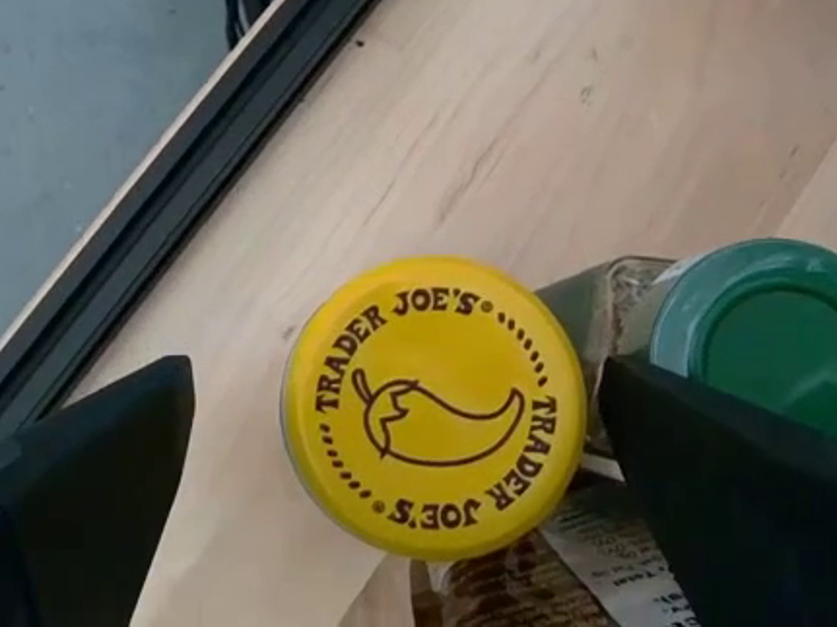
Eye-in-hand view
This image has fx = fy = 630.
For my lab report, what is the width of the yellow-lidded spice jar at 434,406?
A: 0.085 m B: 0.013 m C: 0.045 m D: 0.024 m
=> C: 0.045 m
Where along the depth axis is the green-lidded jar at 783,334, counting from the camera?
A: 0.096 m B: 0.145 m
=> A: 0.096 m
